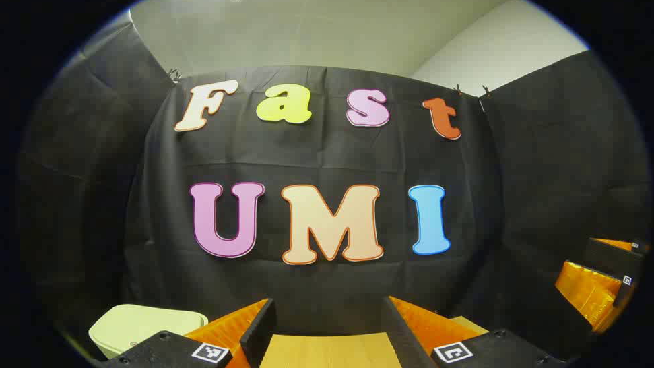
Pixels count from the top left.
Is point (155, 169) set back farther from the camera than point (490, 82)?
no
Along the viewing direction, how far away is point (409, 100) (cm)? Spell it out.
eighty-one centimetres
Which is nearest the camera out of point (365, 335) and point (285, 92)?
point (365, 335)
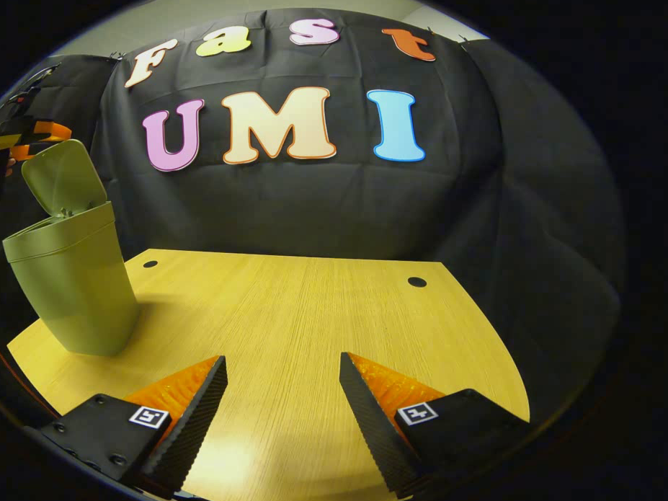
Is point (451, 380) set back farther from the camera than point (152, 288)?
no
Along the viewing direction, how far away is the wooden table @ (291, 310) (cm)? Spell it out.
forty-three centimetres
